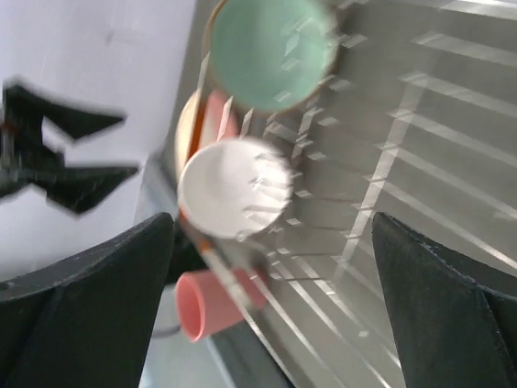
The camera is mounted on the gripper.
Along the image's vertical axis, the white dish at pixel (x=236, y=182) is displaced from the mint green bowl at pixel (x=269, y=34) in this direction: down.
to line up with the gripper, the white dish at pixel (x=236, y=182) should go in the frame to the right.
